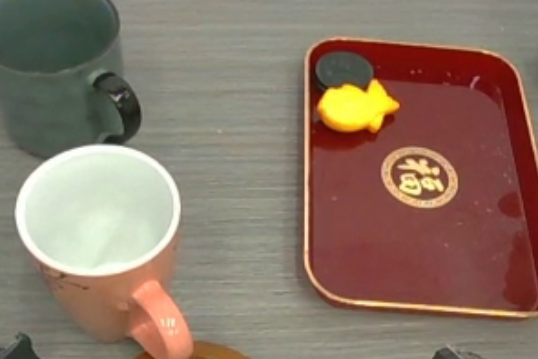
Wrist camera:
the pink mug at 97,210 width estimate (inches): 3
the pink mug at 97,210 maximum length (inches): 4
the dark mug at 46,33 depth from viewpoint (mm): 486
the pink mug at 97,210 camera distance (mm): 405
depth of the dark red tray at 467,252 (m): 0.48
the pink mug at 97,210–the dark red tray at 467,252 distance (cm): 25
